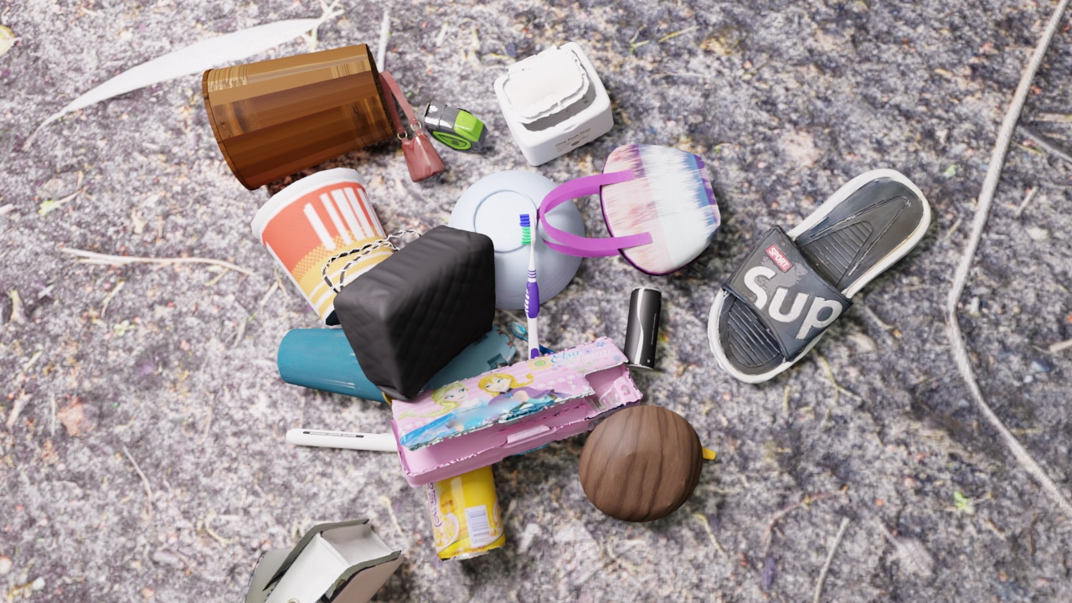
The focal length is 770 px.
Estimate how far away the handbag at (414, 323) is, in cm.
72.7
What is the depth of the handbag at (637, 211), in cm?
75.0
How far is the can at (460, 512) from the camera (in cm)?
73.7
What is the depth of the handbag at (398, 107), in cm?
82.2
